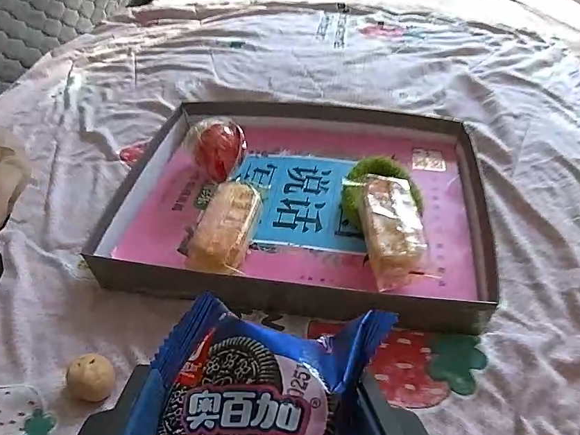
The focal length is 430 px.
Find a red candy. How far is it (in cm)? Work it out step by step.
Location: (216, 140)
Opposite edges: (193, 156), (244, 142)
Apparent span = sqrt((244 - 193)^2 + (156 - 142)^2) = 53 px
Physical span: about 4.6 cm
Distance = focal length * physical span / apparent span = 430 * 4.6 / 53 = 37.3 cm
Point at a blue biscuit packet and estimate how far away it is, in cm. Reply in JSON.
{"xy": [255, 415], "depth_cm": 10.1}
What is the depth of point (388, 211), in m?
0.284
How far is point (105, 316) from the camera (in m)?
0.306
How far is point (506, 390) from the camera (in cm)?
22.8
